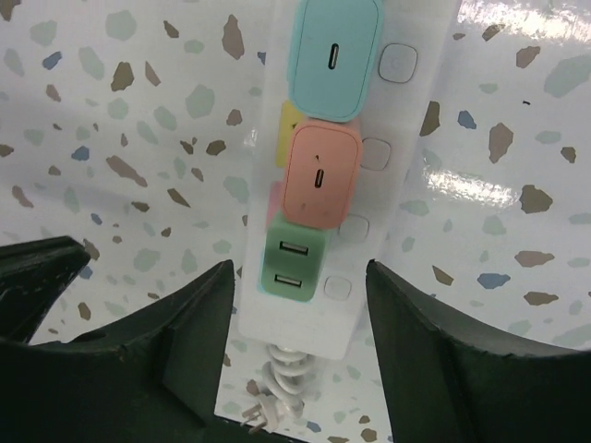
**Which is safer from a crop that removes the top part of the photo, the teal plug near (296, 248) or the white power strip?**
the white power strip

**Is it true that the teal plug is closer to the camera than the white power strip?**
yes

